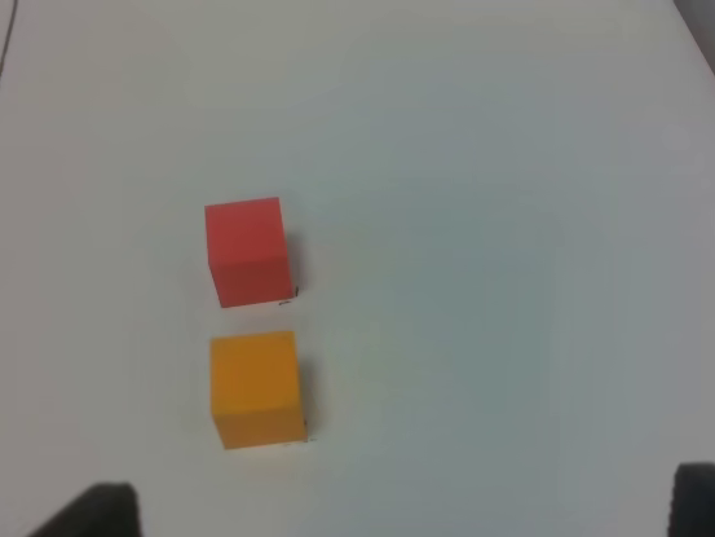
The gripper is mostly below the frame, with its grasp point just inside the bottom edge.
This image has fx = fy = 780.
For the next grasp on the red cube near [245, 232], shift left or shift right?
Left
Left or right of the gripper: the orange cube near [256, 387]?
Left
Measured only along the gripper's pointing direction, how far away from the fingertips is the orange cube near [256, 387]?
0.216 m
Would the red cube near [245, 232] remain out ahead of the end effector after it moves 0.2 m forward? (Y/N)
Y
